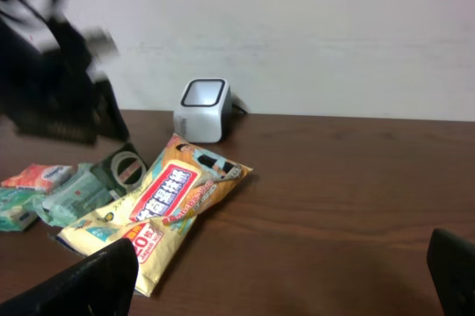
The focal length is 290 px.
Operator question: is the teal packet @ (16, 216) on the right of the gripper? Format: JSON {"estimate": false}
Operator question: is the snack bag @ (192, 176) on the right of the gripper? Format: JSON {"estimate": false}
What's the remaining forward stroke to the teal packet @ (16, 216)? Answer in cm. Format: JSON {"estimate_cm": 19.8}
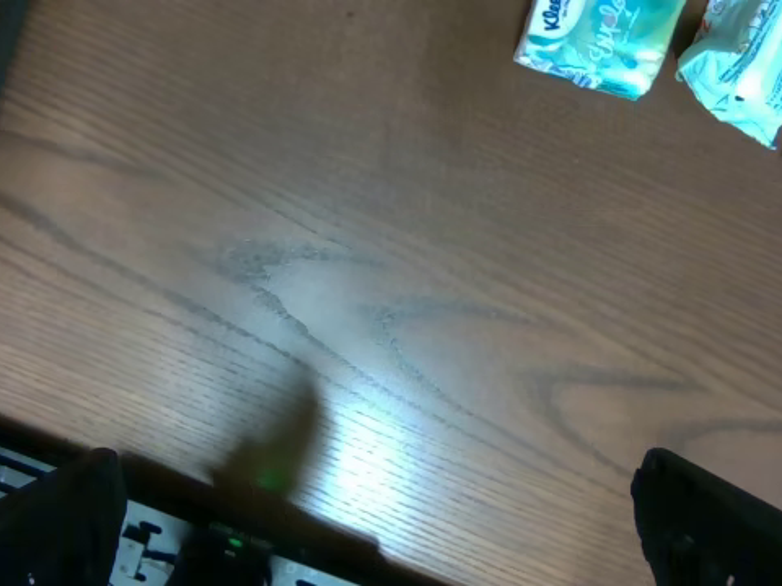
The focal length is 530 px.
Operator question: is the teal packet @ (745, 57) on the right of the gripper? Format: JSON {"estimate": true}
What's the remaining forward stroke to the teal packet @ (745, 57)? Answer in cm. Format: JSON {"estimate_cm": 21.1}
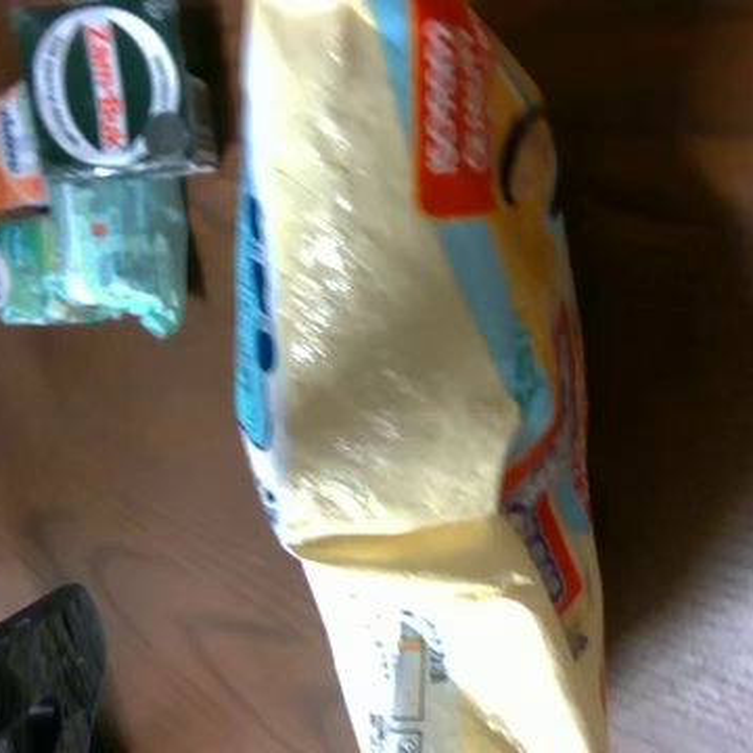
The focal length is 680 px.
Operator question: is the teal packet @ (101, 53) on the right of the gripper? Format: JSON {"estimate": false}
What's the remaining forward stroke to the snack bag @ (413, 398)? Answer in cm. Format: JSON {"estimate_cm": 4.0}
